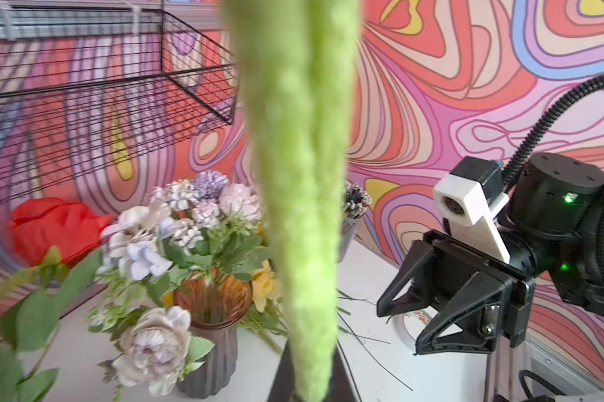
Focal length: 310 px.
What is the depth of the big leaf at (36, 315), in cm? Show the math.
Real size ≈ 4.8 cm
Opposite edges: (36, 290), (36, 349)
Size in pixels = 349 - 290 = 59 px
Depth = focal length × real size / size in pixels = 310 × 4.8 / 59 = 25.2 cm
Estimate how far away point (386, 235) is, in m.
0.868
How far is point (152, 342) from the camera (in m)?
0.256
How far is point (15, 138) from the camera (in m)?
0.390
